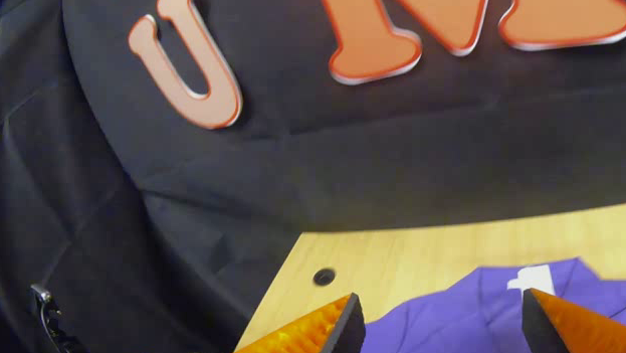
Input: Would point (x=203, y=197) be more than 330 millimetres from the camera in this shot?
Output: yes
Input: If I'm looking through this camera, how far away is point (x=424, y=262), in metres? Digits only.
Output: 0.548
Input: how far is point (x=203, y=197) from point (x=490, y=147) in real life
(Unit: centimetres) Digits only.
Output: 65.2
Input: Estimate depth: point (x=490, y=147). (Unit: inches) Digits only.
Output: 15.5
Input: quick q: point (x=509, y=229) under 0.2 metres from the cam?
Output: no
